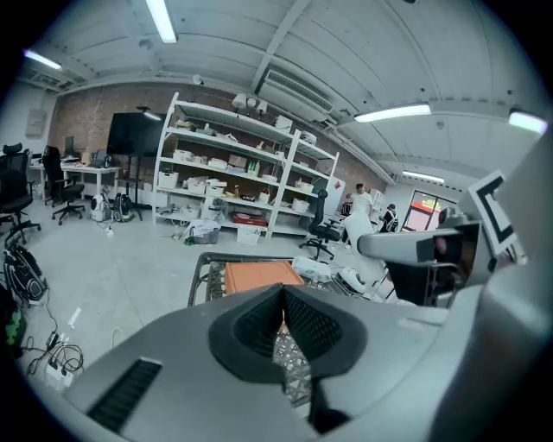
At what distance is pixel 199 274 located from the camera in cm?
41.8

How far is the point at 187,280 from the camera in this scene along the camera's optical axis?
1041mm

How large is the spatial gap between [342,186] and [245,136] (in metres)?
2.361

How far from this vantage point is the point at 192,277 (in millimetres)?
1101

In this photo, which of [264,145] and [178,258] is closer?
[178,258]

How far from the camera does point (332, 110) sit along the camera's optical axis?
7.266ft

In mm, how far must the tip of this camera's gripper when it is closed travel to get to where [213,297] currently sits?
396

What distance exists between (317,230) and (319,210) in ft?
1.232

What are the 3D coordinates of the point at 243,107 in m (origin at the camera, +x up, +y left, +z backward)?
(1.784, 0.566, -1.653)

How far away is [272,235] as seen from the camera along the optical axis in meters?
2.687

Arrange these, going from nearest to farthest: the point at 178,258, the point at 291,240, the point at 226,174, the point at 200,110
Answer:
the point at 178,258 → the point at 200,110 → the point at 226,174 → the point at 291,240

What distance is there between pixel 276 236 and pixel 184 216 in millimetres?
1758

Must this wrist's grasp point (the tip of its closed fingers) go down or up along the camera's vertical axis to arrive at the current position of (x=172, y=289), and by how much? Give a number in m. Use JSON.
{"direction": "down", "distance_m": 0.571}

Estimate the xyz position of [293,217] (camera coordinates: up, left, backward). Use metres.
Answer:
(0.058, -0.362, -3.241)

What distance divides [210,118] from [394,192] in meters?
6.366

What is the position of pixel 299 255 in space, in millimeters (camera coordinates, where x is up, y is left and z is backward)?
(-625, -358, -2213)

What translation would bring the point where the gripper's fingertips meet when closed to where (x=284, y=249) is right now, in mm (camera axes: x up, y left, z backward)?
(-475, -95, -2163)

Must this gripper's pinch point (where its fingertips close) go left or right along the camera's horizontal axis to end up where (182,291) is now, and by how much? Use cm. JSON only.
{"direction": "left", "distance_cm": 86.0}

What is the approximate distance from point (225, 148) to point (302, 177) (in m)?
1.792

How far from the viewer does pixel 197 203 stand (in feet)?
7.664

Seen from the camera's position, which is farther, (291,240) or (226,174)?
(291,240)

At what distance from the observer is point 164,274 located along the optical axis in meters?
0.981

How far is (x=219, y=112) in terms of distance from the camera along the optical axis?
4.917 feet

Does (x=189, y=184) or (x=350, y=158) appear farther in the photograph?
(x=350, y=158)

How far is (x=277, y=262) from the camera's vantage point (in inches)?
20.62

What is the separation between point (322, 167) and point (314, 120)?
115.9 centimetres

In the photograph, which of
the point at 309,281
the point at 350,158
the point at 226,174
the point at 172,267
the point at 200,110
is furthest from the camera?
the point at 350,158
